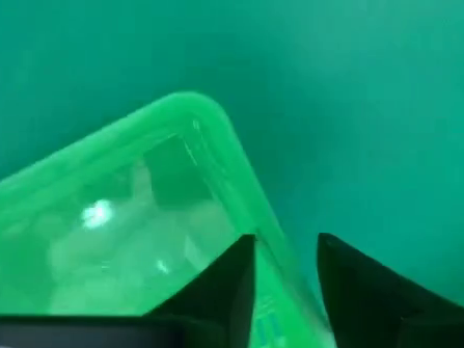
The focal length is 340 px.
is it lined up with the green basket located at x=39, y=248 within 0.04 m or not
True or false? False.
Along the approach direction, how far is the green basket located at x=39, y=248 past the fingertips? 0.014 m.
